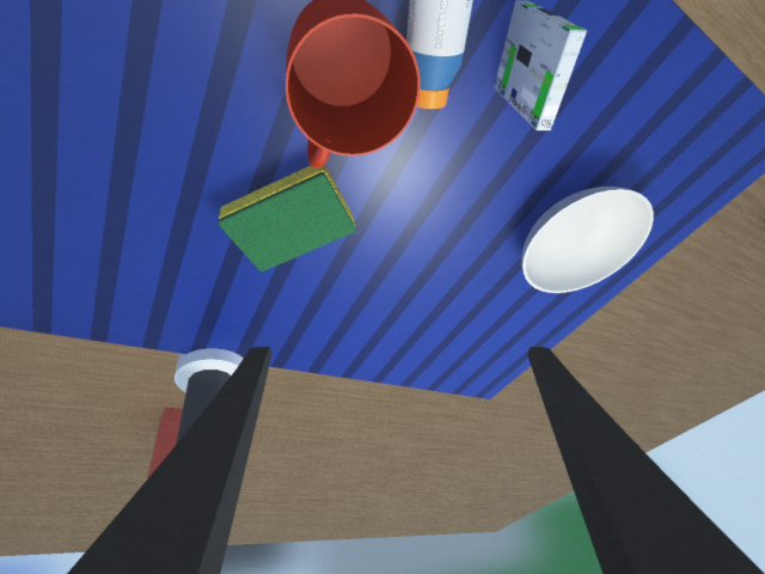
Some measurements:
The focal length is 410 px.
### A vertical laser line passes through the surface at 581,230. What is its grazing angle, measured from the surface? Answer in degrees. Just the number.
90

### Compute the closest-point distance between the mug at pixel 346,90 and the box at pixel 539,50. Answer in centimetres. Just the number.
8.9

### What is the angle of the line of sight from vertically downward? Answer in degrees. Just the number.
46

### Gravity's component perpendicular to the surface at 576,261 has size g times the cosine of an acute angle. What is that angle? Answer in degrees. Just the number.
39

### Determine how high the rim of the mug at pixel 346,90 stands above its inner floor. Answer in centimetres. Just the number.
7.5

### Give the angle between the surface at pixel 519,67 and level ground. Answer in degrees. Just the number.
90

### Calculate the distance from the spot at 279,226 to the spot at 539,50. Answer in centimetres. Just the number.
24.9

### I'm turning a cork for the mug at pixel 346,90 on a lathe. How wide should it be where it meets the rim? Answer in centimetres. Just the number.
8.0

